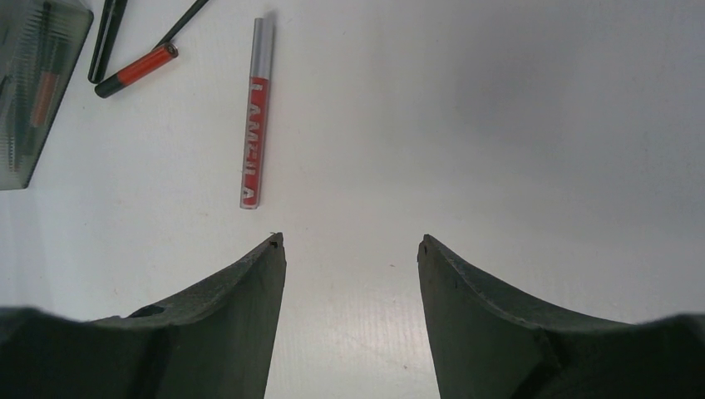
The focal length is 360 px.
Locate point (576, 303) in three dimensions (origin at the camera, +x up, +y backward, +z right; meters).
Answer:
(-0.053, -0.180, 0.112)

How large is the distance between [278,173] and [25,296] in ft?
1.44

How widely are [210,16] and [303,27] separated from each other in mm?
90

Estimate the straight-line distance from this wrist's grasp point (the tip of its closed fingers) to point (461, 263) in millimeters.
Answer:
53

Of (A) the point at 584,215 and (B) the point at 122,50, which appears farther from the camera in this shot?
(B) the point at 122,50

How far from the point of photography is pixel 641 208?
16.5cm

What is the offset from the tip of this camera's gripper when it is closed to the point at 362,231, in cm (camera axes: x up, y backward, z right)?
(-0.4, -8.2, 0.6)

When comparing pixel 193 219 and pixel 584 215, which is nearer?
pixel 584 215

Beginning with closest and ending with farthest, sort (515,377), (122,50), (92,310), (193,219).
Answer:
(515,377) < (193,219) < (122,50) < (92,310)

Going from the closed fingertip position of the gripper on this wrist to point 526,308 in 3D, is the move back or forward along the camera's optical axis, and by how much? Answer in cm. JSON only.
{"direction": "back", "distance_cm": 7.4}

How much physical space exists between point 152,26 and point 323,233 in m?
0.24

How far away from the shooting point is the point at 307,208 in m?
0.25

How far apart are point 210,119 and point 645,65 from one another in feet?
0.91

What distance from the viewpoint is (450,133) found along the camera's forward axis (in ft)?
0.66

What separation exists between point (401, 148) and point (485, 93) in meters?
0.06

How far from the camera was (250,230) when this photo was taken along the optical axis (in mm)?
274

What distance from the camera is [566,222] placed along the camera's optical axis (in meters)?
0.18

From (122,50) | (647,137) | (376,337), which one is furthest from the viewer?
(122,50)

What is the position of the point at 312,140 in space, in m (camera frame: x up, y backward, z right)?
(0.040, -0.244, -0.029)

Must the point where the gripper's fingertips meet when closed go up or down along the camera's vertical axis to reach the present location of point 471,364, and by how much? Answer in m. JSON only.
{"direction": "down", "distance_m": 0.021}

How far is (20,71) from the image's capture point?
0.37 m

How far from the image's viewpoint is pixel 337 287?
0.24 metres

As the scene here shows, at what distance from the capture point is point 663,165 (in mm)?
161

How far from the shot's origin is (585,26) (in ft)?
0.56

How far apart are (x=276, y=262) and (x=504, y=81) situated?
14.8 cm

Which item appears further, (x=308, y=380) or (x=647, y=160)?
(x=308, y=380)

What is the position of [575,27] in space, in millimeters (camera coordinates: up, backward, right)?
(83, -172, 107)
